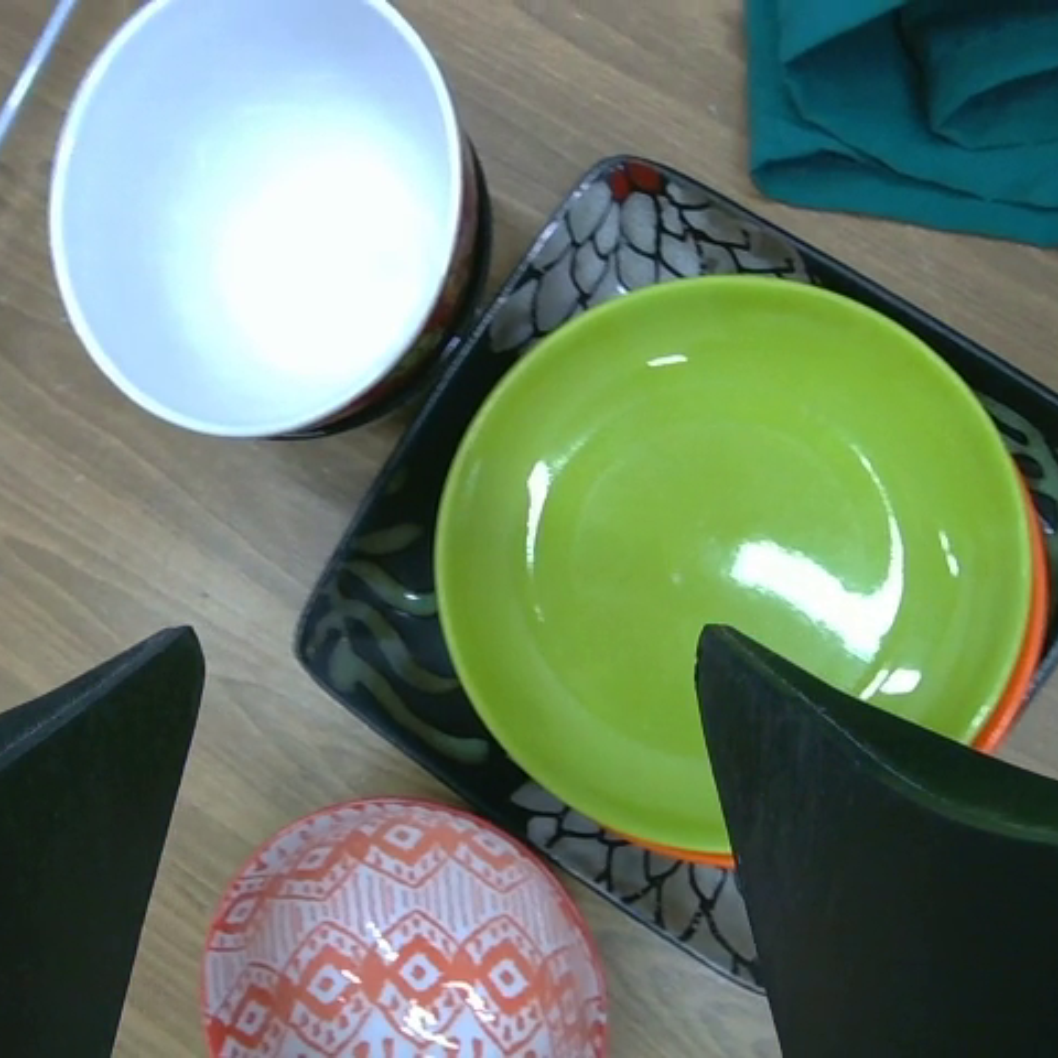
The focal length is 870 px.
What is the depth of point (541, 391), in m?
0.236
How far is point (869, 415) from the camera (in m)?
0.227
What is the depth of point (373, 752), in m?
0.298
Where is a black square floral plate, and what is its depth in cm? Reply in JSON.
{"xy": [638, 225], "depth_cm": 26.4}
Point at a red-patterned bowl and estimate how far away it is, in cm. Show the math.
Position in the image: (309, 975)
Endpoints: (212, 929), (585, 929)
Apparent size = 585 - 212 = 373 px
Physical size ≈ 10.7 cm
Depth = focal length * physical size / apparent size = 870 * 10.7 / 373 = 25.0 cm
